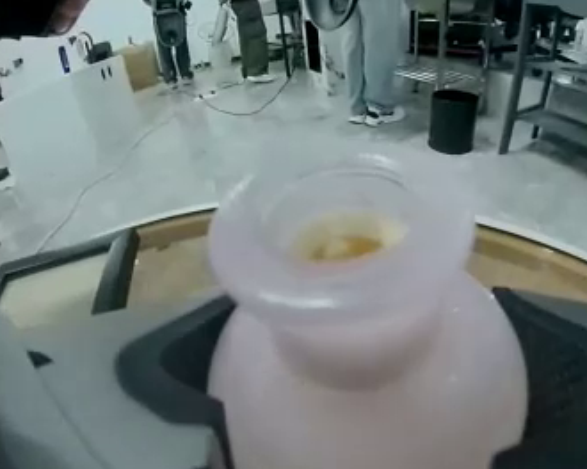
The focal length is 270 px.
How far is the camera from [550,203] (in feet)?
2.181

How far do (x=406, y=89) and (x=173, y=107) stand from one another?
2.088 metres

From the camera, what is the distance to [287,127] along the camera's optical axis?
1.516 m

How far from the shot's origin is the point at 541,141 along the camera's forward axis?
3.035 feet

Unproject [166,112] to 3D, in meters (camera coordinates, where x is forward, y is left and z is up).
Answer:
(2.210, 1.161, 0.983)

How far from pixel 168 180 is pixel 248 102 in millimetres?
1159

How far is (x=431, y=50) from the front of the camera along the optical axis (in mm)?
1462

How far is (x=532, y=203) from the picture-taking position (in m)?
0.691

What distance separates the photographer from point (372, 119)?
132.0 cm

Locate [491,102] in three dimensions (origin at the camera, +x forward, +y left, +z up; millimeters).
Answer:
(1157, -1152, 749)

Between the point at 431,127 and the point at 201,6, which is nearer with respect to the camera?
the point at 431,127

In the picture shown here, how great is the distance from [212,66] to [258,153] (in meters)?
3.924

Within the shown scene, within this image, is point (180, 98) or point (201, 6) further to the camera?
point (201, 6)

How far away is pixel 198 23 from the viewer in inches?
150.02

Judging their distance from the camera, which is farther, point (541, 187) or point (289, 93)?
point (289, 93)

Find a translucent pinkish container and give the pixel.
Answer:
(349, 370)

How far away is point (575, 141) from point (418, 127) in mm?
801

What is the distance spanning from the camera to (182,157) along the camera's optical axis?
143.3cm
